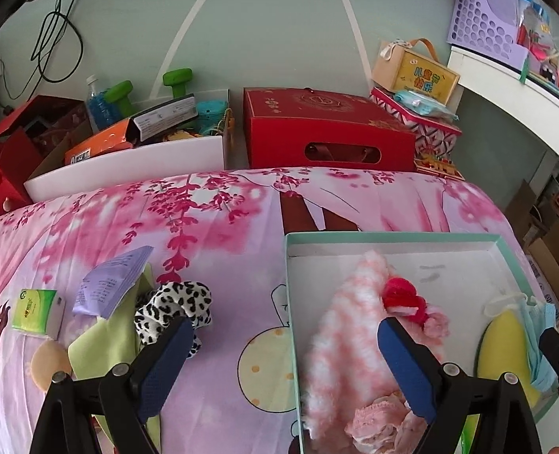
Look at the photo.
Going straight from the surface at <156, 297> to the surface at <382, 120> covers 19.5 in.
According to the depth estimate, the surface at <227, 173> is 12.5 in from the camera.
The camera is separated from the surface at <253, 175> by 12.3 in.
